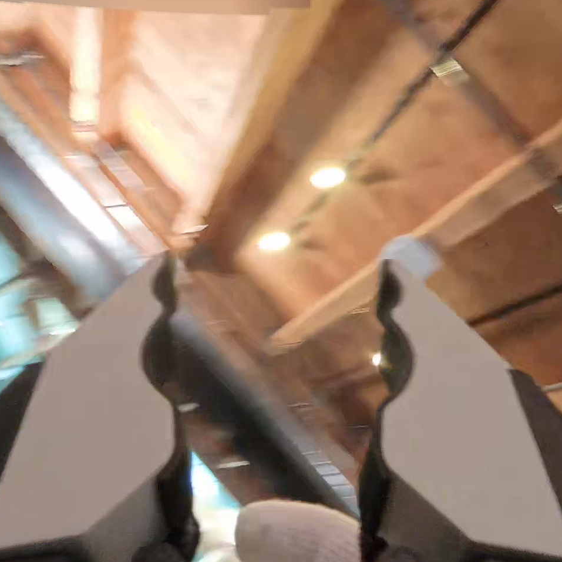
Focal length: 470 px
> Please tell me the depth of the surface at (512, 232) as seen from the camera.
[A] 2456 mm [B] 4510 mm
A
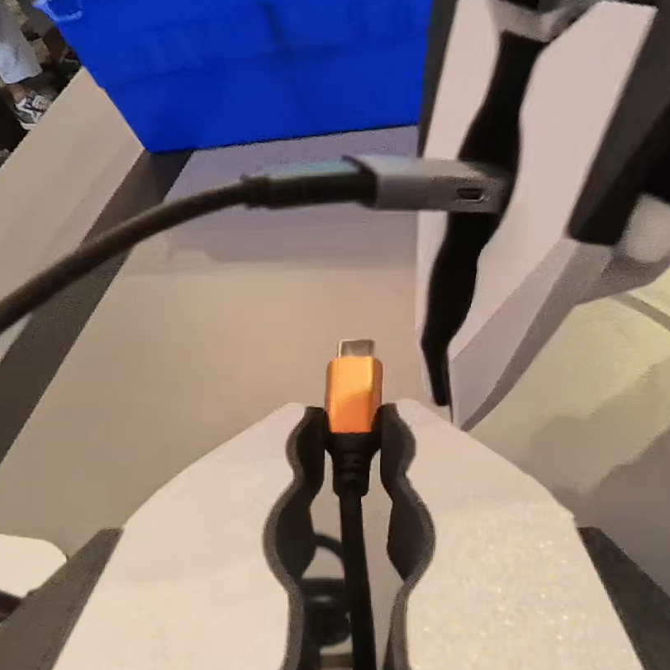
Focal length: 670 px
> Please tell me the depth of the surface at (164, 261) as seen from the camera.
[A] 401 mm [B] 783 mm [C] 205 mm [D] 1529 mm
A
